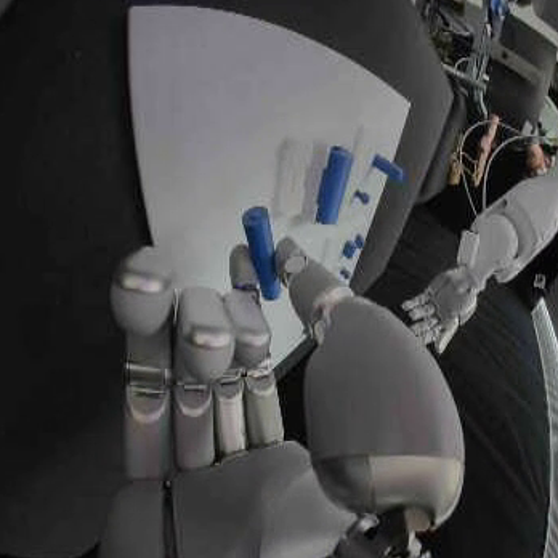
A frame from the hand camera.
<question>Is the spot at pixel (400,274) further away from the camera than the spot at pixel (153,188)?
(A) Yes
(B) No</question>
<answer>A</answer>
<question>The spot at pixel (119,342): less than 3 inches from camera?
(A) No
(B) Yes</question>
<answer>A</answer>
<question>distance camera the spot at pixel (412,125)
(A) 8.7 inches
(B) 13.1 inches</question>
<answer>B</answer>
<question>In this picture, how far from the camera is the spot at pixel (156,226)?
(A) 7.3 inches
(B) 4.8 inches
(C) 11.1 inches</question>
<answer>B</answer>
<question>Is the spot at pixel (159,154) nearer than 2 inches to the camera or not?
(A) No
(B) Yes</question>
<answer>A</answer>
<question>How far does the spot at pixel (154,170) lie from the point of view of this shot?
(A) 4.2 inches
(B) 6.8 inches</question>
<answer>A</answer>
